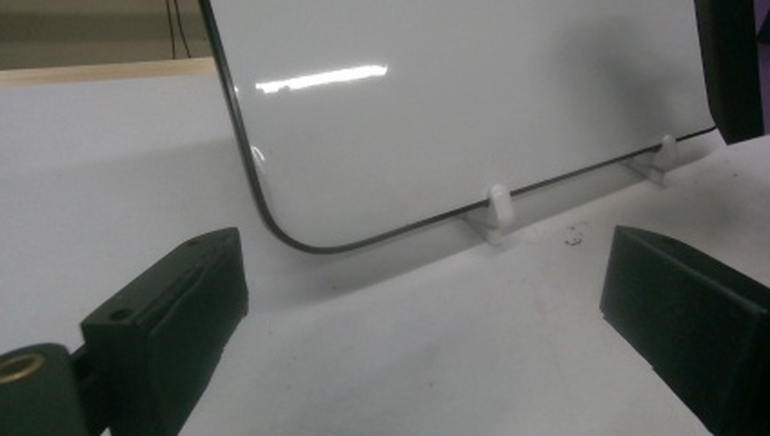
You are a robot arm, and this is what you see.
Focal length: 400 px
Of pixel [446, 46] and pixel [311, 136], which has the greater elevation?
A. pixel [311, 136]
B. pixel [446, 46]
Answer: B
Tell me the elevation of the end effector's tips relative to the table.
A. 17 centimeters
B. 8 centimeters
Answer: B
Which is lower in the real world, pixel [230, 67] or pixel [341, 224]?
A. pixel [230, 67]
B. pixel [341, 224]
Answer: B
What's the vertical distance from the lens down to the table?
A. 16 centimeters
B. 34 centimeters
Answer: A
